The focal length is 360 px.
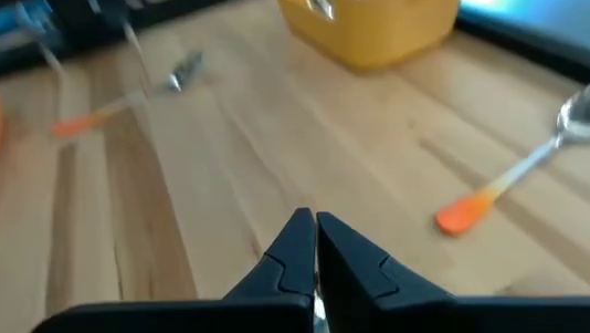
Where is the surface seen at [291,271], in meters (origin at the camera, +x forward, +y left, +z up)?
(0.067, 0.001, -0.019)

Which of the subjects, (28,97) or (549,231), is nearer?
(549,231)

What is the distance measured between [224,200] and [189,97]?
0.152 m

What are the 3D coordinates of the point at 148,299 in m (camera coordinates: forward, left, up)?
(0.207, 0.086, -0.077)

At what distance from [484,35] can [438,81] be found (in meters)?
0.080

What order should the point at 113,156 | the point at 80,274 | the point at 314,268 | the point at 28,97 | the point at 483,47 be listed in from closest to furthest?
the point at 314,268 → the point at 80,274 → the point at 113,156 → the point at 483,47 → the point at 28,97

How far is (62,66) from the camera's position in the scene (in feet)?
1.522

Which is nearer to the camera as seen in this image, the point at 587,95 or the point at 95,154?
the point at 587,95

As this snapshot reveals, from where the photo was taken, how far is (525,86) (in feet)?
0.958

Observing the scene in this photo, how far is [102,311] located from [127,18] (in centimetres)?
56.3

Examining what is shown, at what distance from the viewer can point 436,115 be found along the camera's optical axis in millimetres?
285

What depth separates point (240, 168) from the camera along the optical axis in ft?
0.900

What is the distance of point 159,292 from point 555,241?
224 millimetres

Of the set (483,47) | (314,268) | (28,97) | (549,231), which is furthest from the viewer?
(28,97)

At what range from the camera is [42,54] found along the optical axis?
0.471m

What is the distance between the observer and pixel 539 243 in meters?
0.197

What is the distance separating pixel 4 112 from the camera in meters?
0.398

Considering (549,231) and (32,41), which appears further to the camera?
(32,41)

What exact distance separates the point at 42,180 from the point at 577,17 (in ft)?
1.693

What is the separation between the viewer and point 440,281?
0.190 metres

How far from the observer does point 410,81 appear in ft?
1.053

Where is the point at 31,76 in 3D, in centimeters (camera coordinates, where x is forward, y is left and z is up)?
(45.6, 34.6, 11.7)

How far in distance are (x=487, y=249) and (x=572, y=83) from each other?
7.17 inches
